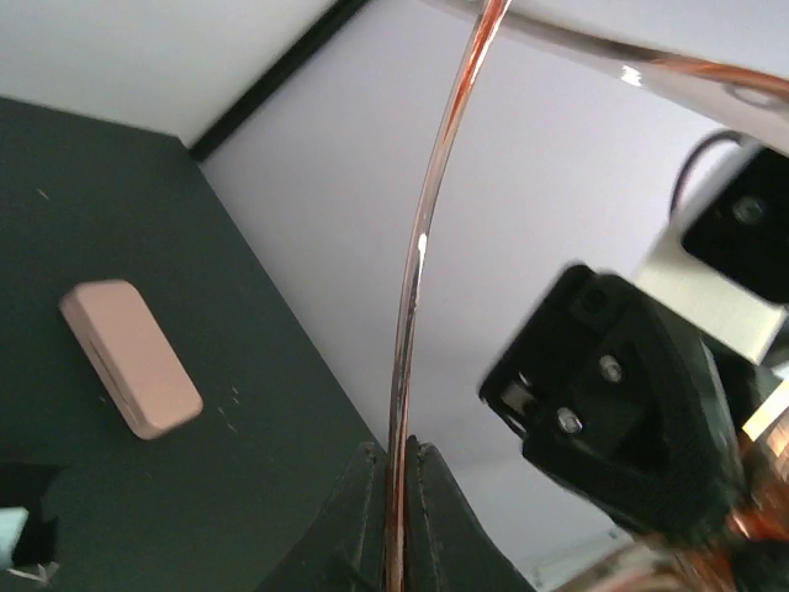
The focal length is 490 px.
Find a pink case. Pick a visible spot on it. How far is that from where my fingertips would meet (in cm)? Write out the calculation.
Where the fingertips would meet: pixel (398, 467), depth ~ 9.6 cm
Pink case: pixel (116, 329), depth ~ 47.2 cm
Forward = object depth - fingertip depth = 47.2 - 9.6 = 37.6 cm
Right of the fingertips ~ -27.5 cm
Down from the fingertips ~ -0.4 cm
Straight-line distance = sqrt(forward**2 + right**2 + down**2) = sqrt(37.6**2 + (-27.5)**2 + (-0.4)**2) = 46.6 cm
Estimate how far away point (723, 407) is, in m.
0.111
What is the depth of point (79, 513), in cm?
38.4
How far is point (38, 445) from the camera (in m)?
0.388
